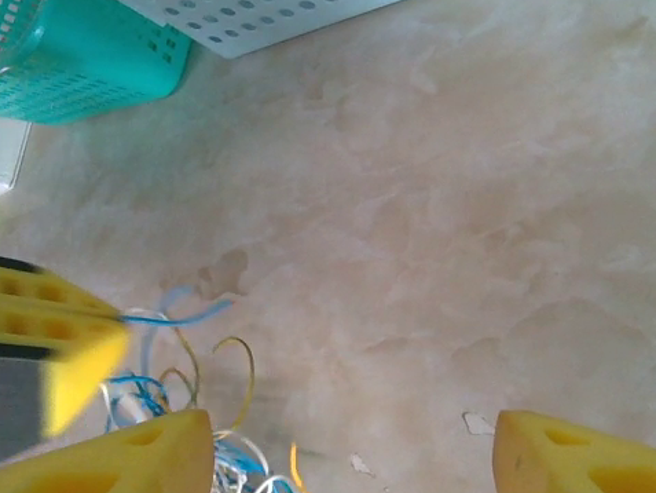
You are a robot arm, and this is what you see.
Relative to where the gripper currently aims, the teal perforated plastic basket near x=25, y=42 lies 6.6 in left and 1.6 in up.
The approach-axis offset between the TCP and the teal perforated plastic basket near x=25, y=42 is 8.9 in.
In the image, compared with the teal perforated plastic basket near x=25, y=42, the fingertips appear lower.
